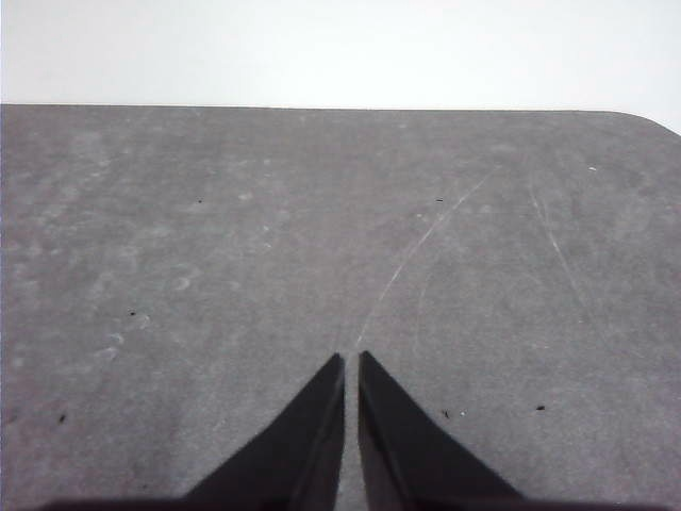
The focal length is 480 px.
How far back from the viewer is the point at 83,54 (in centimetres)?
64.0

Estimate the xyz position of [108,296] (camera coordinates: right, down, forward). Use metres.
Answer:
(-0.163, 0.029, 0.327)

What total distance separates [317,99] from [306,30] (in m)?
0.091

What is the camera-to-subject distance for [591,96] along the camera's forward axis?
0.718m

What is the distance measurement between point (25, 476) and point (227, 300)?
146 millimetres

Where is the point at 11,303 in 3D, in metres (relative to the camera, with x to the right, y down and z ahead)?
(-0.222, 0.033, 0.316)

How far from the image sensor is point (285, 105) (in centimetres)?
69.6

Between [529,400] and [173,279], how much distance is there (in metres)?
0.248

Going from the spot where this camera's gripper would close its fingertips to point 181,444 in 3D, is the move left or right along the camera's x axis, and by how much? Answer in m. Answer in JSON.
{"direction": "left", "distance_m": 0.083}

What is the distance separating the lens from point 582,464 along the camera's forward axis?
0.777 feet

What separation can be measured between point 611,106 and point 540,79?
5.04 inches

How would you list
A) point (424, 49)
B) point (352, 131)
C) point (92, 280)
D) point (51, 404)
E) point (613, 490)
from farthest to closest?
1. point (424, 49)
2. point (352, 131)
3. point (92, 280)
4. point (51, 404)
5. point (613, 490)

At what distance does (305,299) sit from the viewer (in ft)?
1.096

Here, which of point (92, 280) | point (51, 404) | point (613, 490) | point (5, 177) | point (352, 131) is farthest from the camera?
point (352, 131)

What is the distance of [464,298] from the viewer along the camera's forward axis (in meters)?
0.343

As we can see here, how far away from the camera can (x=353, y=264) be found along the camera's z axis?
1.219 ft

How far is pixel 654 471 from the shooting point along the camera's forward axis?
0.235 m

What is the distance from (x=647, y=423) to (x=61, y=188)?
499 millimetres

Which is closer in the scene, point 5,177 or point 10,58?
point 5,177

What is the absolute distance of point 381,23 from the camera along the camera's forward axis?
2.124 ft

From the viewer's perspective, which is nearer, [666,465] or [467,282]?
[666,465]

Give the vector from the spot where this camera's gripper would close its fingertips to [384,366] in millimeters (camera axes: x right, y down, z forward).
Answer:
(20, 37, 162)

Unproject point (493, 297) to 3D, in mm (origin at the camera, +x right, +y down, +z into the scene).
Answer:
(103, 31, 344)

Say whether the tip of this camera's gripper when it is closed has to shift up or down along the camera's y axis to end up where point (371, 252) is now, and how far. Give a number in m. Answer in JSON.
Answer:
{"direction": "up", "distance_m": 0.031}

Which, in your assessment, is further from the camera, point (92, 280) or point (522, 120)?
point (522, 120)

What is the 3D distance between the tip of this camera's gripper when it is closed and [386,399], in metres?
0.029

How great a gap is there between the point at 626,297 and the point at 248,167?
37.2cm
